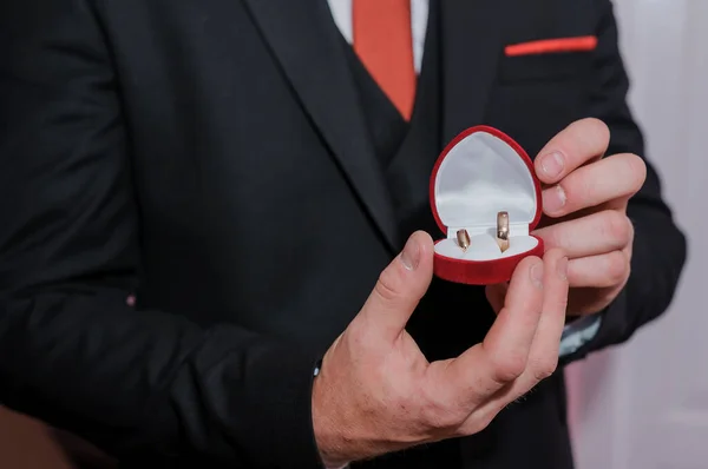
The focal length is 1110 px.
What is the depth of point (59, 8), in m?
0.976
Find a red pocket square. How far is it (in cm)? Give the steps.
Location: (552, 46)
Edges: (504, 51), (596, 41)
Size in pixels = √((596 − 504)² + (51 − 41)²) = 93 px
True size ≈ 9.5 cm
Depth = focal length × true size ÷ size in pixels = 1110 × 9.5 ÷ 93 = 113.4 cm
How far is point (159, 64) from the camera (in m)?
1.021
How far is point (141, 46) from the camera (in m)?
1.007
